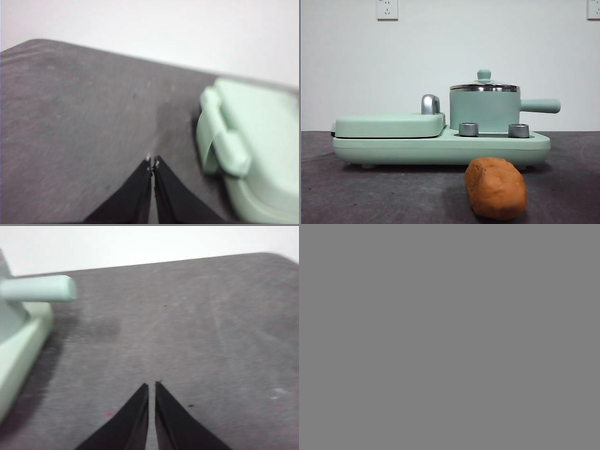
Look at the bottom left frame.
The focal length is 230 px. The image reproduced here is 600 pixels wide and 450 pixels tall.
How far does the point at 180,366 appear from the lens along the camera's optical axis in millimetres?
300

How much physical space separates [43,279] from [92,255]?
43.2cm

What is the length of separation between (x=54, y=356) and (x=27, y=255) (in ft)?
1.48

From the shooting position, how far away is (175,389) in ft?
0.88

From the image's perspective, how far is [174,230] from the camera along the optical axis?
0.63m

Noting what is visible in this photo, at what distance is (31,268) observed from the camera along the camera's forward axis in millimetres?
666

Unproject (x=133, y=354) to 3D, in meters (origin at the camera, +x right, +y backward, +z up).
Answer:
(-0.023, -0.328, -0.024)

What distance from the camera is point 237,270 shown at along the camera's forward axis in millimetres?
572

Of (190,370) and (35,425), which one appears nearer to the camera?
(35,425)

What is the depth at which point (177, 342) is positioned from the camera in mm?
343

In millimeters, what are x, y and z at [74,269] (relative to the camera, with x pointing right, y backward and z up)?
(-221, -674, 202)

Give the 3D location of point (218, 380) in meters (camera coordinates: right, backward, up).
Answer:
(0.082, -0.274, -0.052)

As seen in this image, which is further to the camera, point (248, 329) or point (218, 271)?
point (218, 271)

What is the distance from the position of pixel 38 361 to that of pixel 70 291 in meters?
0.13

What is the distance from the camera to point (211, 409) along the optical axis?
0.24 meters

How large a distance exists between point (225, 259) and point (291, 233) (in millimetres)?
201

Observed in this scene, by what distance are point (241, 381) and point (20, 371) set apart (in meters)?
0.26

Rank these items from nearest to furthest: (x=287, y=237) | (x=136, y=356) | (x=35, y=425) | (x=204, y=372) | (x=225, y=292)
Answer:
(x=35, y=425), (x=204, y=372), (x=136, y=356), (x=225, y=292), (x=287, y=237)

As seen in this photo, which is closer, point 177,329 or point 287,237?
point 177,329

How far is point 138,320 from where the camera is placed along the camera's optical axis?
0.41m

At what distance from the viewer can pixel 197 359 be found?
309 millimetres

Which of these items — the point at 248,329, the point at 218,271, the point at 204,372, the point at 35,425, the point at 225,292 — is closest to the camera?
the point at 35,425

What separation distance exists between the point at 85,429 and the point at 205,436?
0.19m
